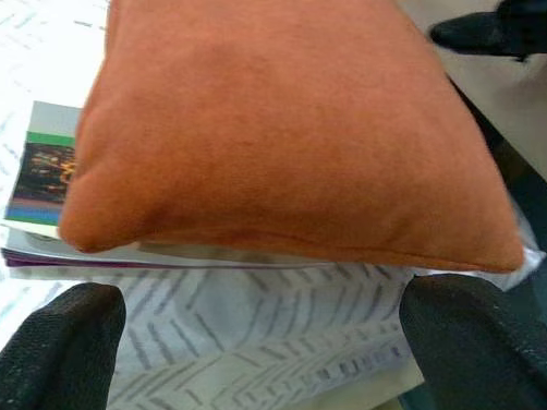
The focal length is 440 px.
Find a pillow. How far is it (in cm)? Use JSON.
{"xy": [303, 128], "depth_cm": 18.9}
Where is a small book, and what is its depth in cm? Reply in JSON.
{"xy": [34, 244], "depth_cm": 24.7}
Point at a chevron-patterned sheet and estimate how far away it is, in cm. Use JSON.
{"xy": [223, 348], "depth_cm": 26.7}
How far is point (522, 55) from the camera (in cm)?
30.8
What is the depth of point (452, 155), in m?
0.215
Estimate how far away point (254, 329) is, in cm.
27.4
